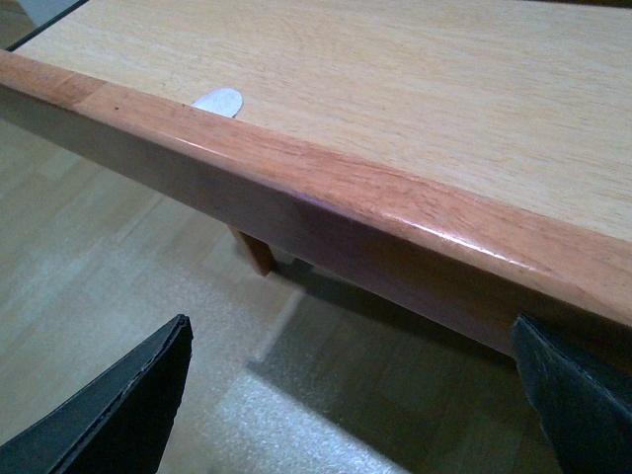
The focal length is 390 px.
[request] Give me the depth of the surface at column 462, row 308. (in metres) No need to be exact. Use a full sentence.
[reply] The surface at column 462, row 308 appears at a camera distance of 0.11m.
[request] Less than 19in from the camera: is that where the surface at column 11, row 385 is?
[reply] no
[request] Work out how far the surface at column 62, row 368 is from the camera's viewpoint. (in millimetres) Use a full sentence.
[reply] Measured from the camera, the surface at column 62, row 368 is 863mm away.
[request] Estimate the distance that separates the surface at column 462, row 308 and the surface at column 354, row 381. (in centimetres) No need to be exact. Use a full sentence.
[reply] The surface at column 462, row 308 and the surface at column 354, row 381 are 68cm apart.
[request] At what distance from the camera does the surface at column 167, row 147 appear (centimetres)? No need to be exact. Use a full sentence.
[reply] Measured from the camera, the surface at column 167, row 147 is 13cm away.
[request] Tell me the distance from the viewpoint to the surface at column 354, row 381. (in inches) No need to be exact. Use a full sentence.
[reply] The z-distance from the camera to the surface at column 354, row 381 is 29in.
